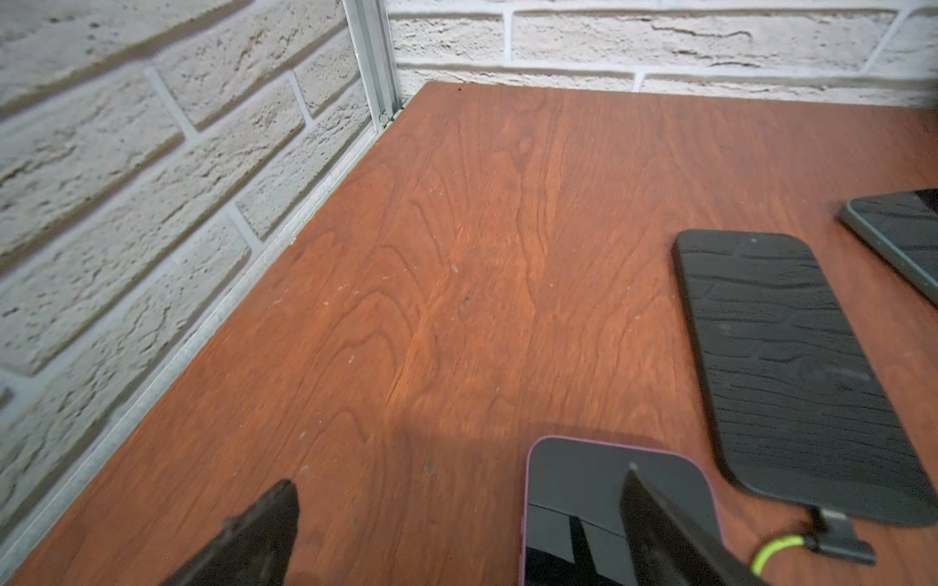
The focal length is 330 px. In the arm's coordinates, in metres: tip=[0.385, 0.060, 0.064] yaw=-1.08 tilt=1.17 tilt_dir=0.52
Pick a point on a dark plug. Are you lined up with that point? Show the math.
Dark plug: at (838, 537)
Going straight down, the gripper lands at: (473, 520)
Error right in the picture ≈ 0.132 m
Error up in the picture ≈ -0.009 m
Picture right, in the arm's axes = (cos(yaw), sin(yaw)) = (cos(-1.08), sin(-1.08)) = (0.471, -0.882)
Picture up, in the arm's axes = (-sin(yaw), cos(yaw)) = (0.882, 0.471)
Move = error right * picture right + error up * picture up = 0.132 * (0.471, -0.882) + (-0.009) * (0.882, 0.471) = (0.054, -0.121) m
Goal = tip + move = (0.385, 0.060) + (0.054, -0.121) = (0.439, -0.061) m
Length of the move = sqrt(0.054^2 + (-0.121)^2) = 0.133 m
Lined up (within 0.02 m)? 0.133 >= 0.02, so no
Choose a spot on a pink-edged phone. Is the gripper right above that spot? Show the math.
Pink-edged phone: at (572, 487)
Going straight down, the gripper lands at: (473, 520)
Error right in the picture ≈ 0.042 m
Error up in the picture ≈ 0.008 m
Picture right, in the arm's axes = (cos(yaw), sin(yaw)) = (cos(-1.08), sin(-1.08)) = (0.471, -0.882)
Picture up, in the arm's axes = (-sin(yaw), cos(yaw)) = (0.882, 0.471)
Move = error right * picture right + error up * picture up = 0.042 * (0.471, -0.882) + 0.008 * (0.882, 0.471) = (0.027, -0.033) m
Goal = tip + move = (0.385, 0.060) + (0.027, -0.033) = (0.412, 0.027) m
Length of the move = sqrt(0.027^2 + (-0.033)^2) = 0.043 m
Lined up (within 0.02 m)? 0.043 >= 0.02, so no
